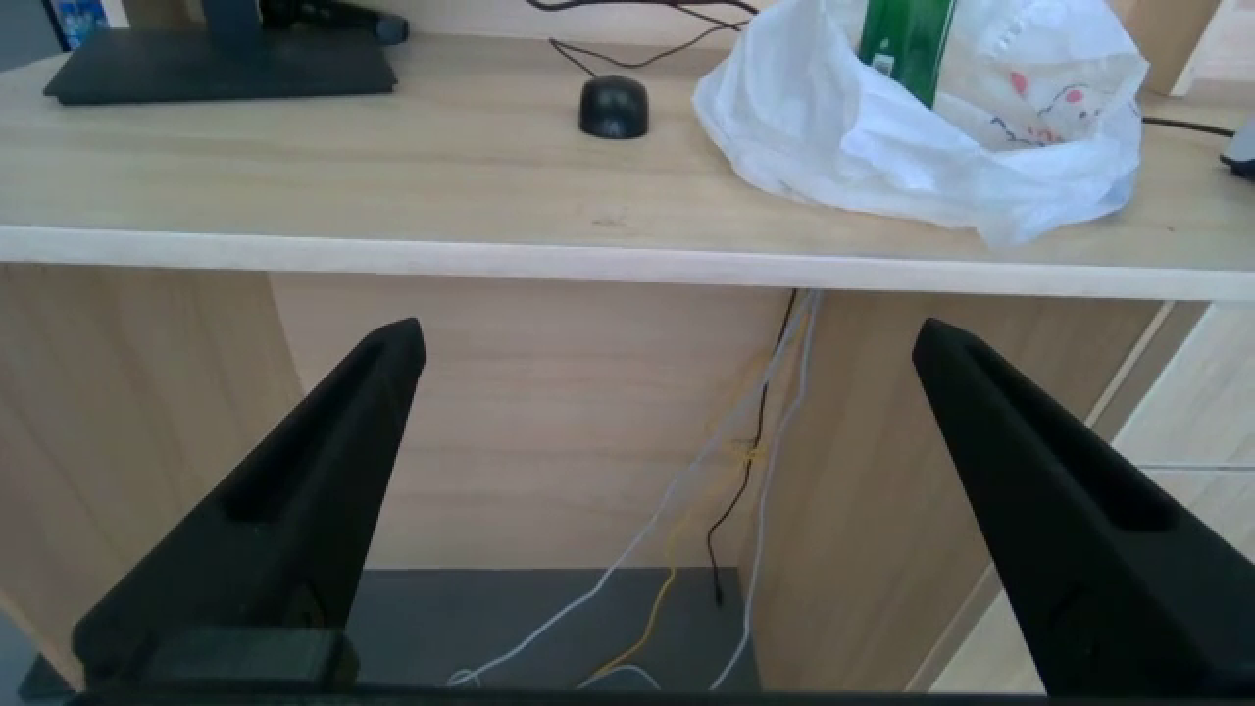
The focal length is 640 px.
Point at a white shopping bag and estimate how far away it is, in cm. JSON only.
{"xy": [1055, 67], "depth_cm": 44.8}
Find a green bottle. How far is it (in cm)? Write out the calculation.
Position in the image: (895, 57)
Opposite edges: (863, 36), (942, 53)
Span in the image = √((942 - 863)² + (53 - 36)²) = 81 px
Real span ≈ 5.3 cm
Depth = focal length · real span / span in the image = 640 · 5.3 / 81 = 41.9 cm
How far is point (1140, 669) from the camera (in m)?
0.072
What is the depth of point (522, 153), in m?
0.407
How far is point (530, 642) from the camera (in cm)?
108.5
